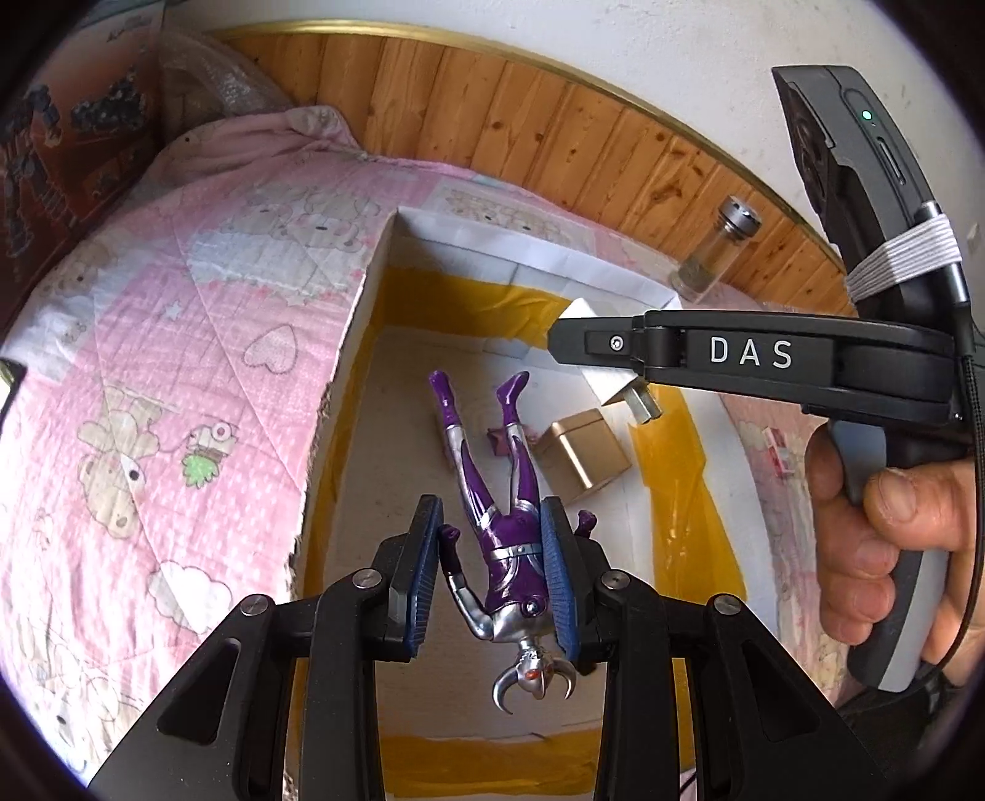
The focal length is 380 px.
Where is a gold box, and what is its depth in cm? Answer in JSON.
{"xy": [579, 455], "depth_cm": 24.6}
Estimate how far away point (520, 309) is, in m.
0.28
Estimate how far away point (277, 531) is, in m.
0.20
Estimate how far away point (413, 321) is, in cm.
29.4
